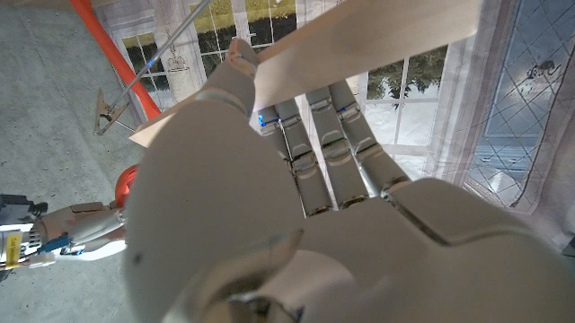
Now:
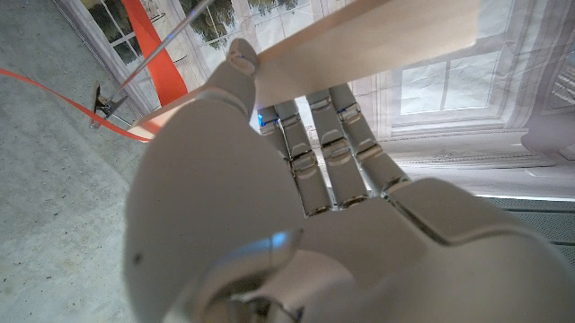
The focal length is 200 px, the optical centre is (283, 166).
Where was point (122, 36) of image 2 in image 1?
[148, 73]
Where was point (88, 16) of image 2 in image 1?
[124, 52]
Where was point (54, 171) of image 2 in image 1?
[52, 171]
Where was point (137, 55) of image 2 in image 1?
[157, 88]
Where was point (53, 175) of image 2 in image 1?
[50, 174]
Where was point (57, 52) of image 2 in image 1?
[88, 72]
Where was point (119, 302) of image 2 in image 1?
[71, 312]
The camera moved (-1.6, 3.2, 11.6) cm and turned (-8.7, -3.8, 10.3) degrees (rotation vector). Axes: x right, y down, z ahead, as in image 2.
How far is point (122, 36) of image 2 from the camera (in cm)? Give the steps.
Match in image 1: (148, 73)
Lens distortion: small, but non-square pixels can throw off triangulation
Depth by eye ~ 66.1 cm
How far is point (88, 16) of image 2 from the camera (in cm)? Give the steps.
Match in image 1: (124, 52)
Lens distortion: small, but non-square pixels can throw off triangulation
Depth by eye ~ 65.1 cm
